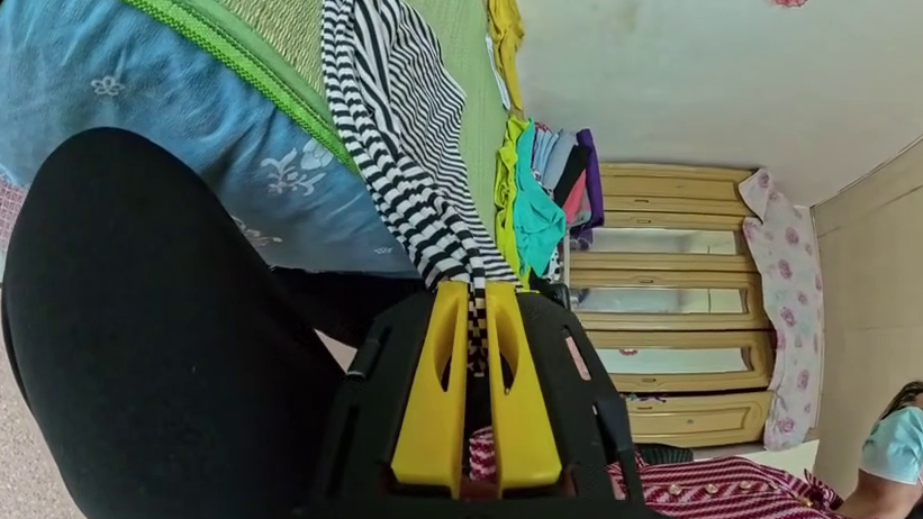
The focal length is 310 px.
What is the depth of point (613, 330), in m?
2.289
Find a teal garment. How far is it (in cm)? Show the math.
Pixel: (539, 222)
Endpoints: (524, 130), (547, 268)
Size in the image = sqrt((547 - 524)**2 + (268 - 130)**2) = 140 px
Physical size ~ 68.3 cm
Distance from the camera = focal length * physical size / size in the image = 310 * 68.3 / 140 = 151.2 cm
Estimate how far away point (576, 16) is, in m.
1.160
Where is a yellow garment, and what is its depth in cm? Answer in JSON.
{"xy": [505, 19], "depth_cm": 101.0}
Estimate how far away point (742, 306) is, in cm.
200.3
